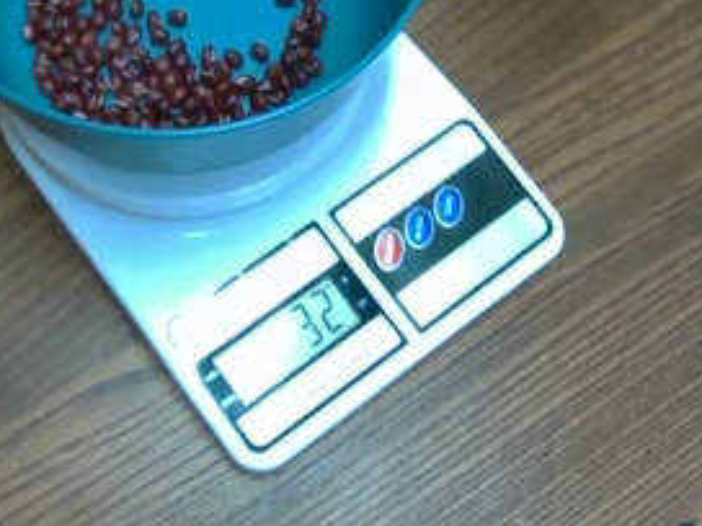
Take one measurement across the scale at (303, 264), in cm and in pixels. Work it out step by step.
Physical size ≈ 15.1 cm
Opposite edges: (119, 300), (436, 69)
Size in pixels = √((436 - 119)² + (300 - 69)²) = 392 px
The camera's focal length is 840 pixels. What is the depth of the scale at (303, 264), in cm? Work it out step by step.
Depth = focal length × physical size / size in pixels = 840 × 15.1 / 392 = 32.4 cm
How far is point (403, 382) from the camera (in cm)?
31.1
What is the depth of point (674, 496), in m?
0.300
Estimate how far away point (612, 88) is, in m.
0.352
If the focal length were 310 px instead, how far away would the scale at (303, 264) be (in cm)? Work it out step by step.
Depth = focal length × physical size / size in pixels = 310 × 15.1 / 392 = 11.9 cm
